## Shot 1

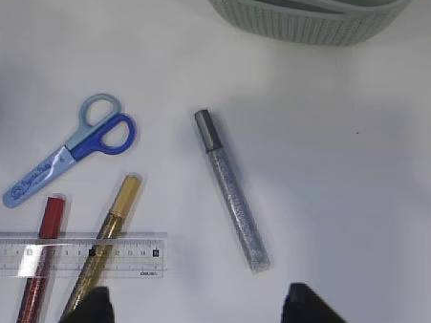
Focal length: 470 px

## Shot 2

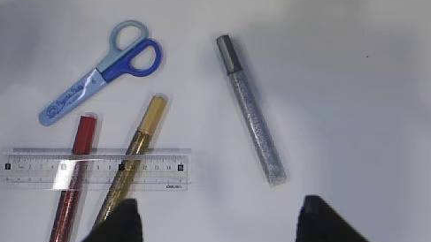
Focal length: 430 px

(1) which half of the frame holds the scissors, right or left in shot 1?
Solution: left
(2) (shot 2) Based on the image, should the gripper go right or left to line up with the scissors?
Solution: left
